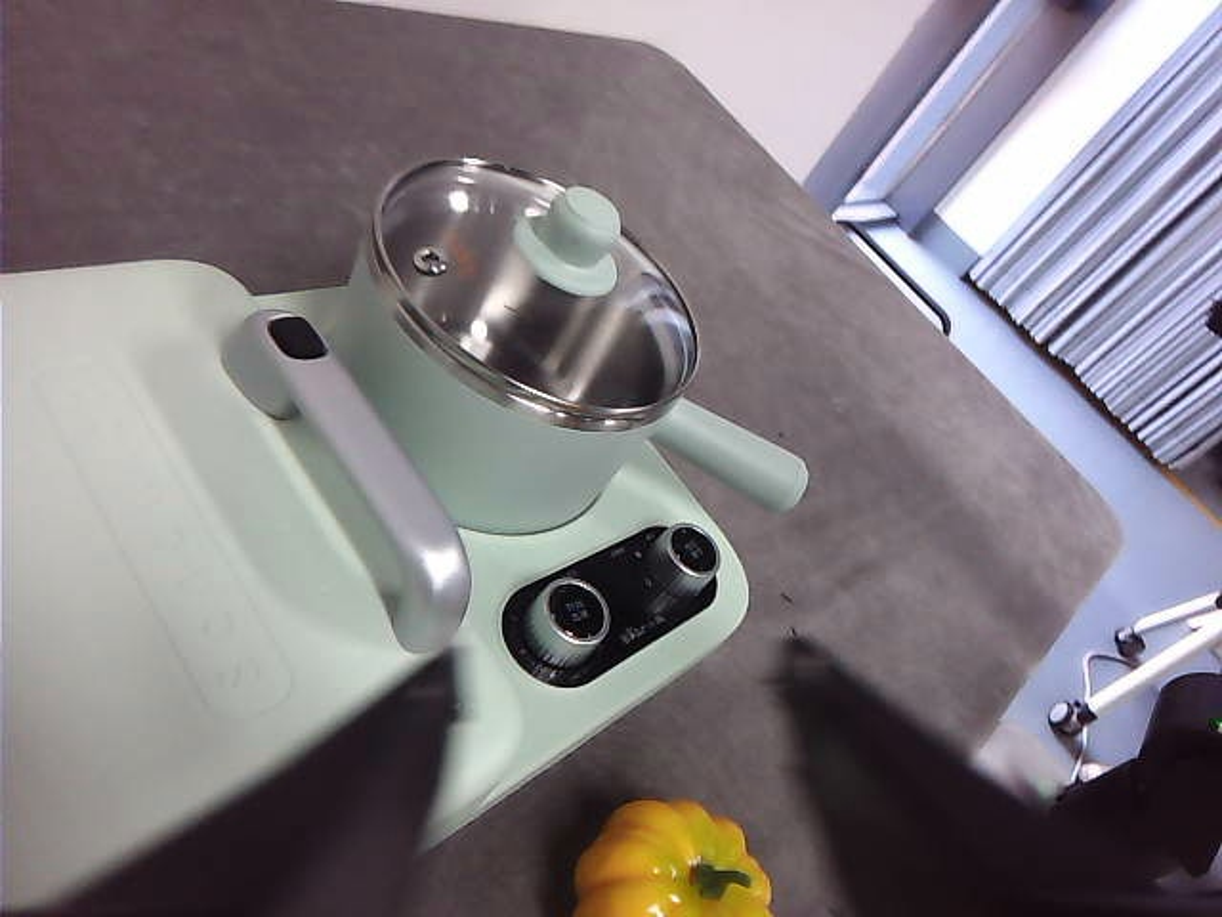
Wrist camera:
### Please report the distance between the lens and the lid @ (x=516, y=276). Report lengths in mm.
Maybe 361 mm.

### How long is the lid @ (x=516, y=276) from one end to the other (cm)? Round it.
Estimated 15 cm.

